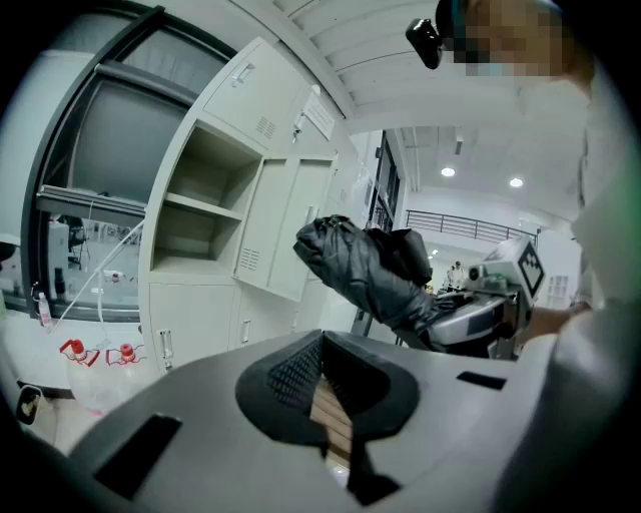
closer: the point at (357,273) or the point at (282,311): point at (357,273)
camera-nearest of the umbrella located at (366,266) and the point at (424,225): umbrella located at (366,266)
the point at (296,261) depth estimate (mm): 412
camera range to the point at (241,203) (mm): 536
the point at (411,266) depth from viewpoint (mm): 144
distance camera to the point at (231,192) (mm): 621
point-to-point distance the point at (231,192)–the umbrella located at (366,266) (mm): 730
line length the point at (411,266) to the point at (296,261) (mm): 313
